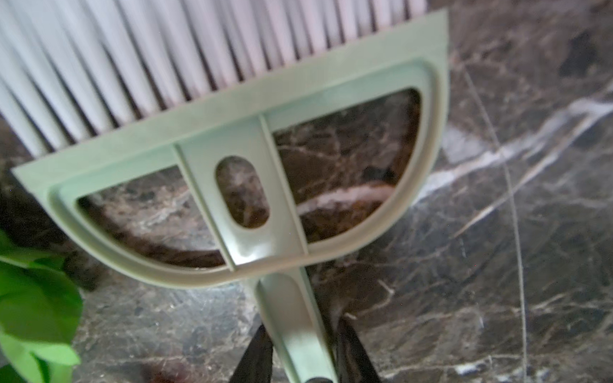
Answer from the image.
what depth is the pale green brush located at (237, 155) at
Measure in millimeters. 67 mm
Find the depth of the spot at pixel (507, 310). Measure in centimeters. 8.9 cm
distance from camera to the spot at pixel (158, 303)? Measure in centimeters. 8.9 cm
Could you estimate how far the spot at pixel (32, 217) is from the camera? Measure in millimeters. 75 mm
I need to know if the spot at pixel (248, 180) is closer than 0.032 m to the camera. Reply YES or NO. NO
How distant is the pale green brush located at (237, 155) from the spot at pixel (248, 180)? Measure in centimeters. 0.7 cm
